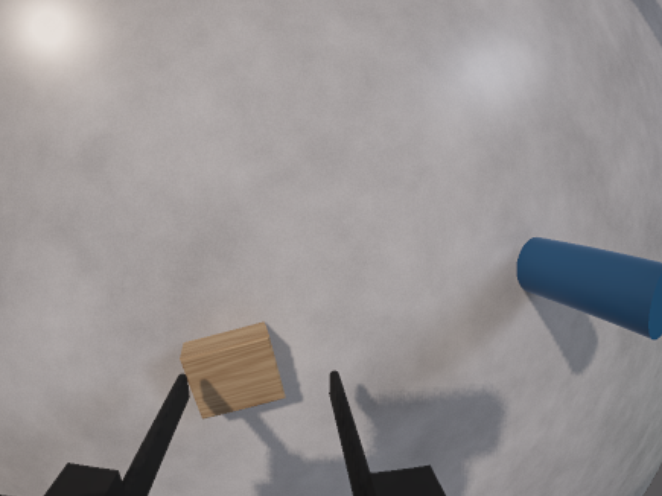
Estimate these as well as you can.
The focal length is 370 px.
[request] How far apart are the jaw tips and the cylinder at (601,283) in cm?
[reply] 15.4 centimetres.
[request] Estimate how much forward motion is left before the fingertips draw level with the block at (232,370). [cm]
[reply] 1.4 centimetres.
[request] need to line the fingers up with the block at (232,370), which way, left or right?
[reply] Left.
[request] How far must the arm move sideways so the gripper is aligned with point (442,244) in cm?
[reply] Right by 8.6 centimetres.
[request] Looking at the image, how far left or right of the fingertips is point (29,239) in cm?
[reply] Left by 10.3 centimetres.
